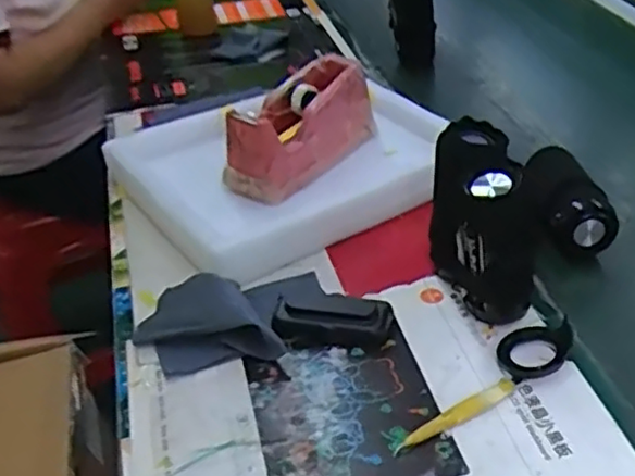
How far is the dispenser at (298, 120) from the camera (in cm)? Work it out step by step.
Edges: (222, 178), (369, 91)
Actual span ≈ 19.8 cm
Span in pixels = sqrt((369 - 222)^2 + (178 - 91)^2) = 171 px
Focal length ≈ 720 px
Depth = focal length * actual span / span in pixels = 720 * 19.8 / 171 = 83.4 cm
